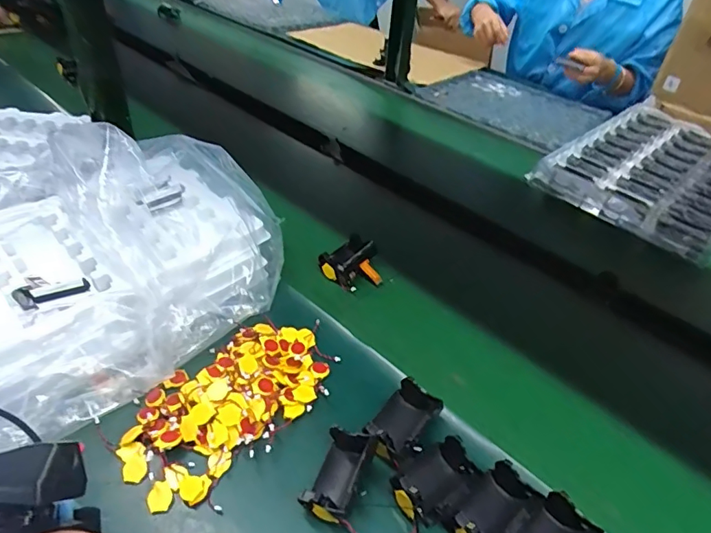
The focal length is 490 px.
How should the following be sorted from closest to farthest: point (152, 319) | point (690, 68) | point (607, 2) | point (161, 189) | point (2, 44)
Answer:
point (152, 319), point (161, 189), point (690, 68), point (607, 2), point (2, 44)

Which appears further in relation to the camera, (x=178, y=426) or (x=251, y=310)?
(x=251, y=310)

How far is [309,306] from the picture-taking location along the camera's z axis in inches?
23.16

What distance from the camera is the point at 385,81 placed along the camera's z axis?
1.115m

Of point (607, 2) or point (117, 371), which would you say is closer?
point (117, 371)

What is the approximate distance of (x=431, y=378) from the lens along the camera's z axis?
56.5 cm

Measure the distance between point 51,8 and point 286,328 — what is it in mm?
1455

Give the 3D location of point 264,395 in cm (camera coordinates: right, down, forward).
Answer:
(-9.0, 12.7, 48.5)

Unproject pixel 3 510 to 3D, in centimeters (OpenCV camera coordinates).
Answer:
(-17.5, 12.1, 24.4)

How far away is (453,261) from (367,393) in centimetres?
43.8

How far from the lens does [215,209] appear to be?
2.172ft

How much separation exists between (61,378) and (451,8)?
1.787 meters

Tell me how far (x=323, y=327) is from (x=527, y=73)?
1050 mm

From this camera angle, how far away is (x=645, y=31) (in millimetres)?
1108

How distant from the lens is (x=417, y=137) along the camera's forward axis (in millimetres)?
1159

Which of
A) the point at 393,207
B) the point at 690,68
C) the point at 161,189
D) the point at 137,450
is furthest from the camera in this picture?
the point at 690,68

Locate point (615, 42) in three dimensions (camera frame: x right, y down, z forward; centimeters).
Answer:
(61.7, -53.1, 117.3)

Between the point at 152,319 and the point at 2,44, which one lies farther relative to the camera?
the point at 2,44

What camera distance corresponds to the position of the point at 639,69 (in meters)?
1.184

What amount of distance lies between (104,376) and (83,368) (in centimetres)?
2.2

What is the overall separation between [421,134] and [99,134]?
76.5cm

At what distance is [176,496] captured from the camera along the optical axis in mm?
425

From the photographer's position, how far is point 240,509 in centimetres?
42.2
